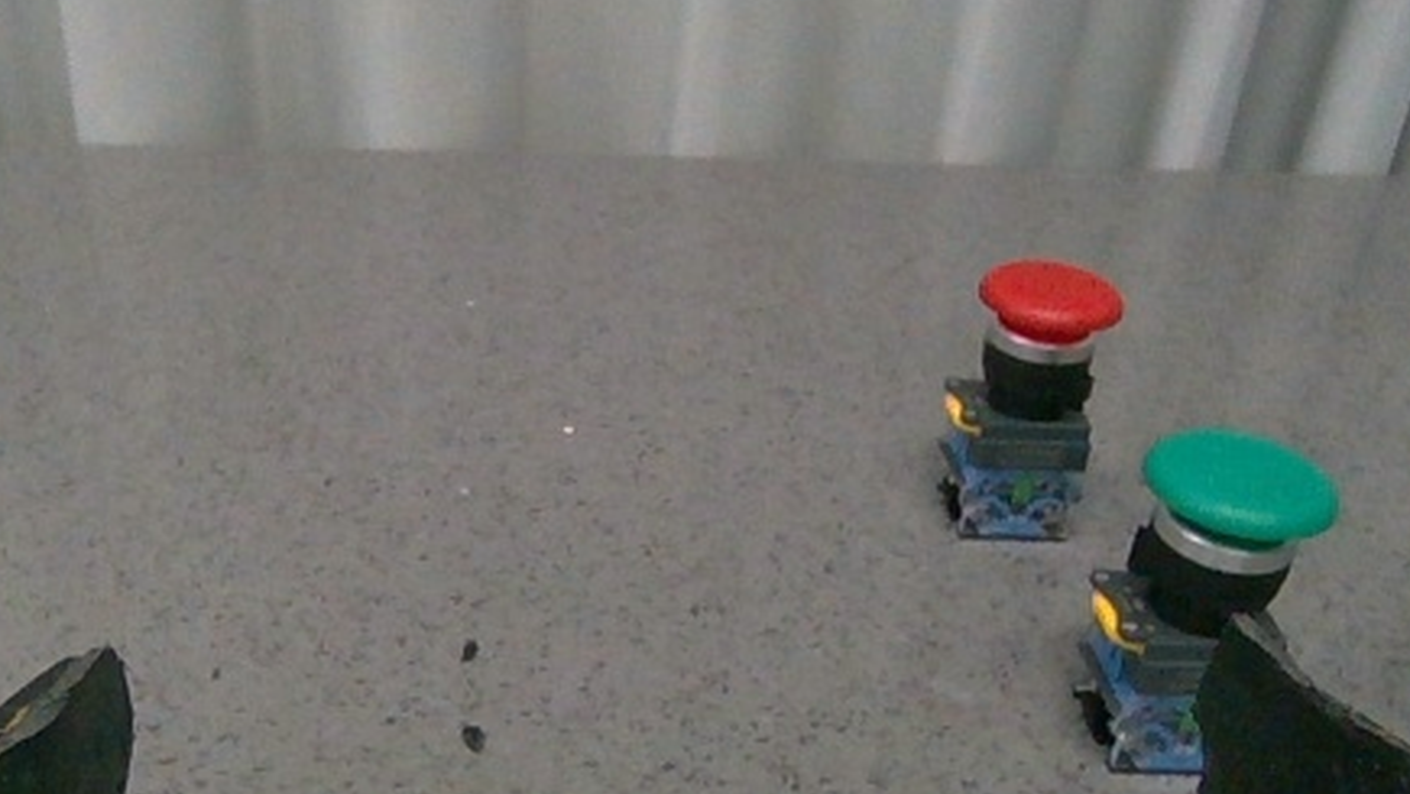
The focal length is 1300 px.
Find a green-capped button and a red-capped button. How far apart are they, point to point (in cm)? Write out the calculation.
Green-capped button: pixel (1236, 487), depth: about 27.2 cm
Red-capped button: pixel (1055, 296), depth: about 35.3 cm
Difference across the image: about 4.8 cm
Depth difference = 35.3 - 27.2 = 8.1 cm
Total distance = sqrt(difference across the image^2 + depth difference^2) = sqrt(4.8^2 + 8.1^2) = 9.4 cm
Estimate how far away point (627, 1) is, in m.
0.664
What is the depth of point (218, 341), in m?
0.487
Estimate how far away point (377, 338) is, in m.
0.492
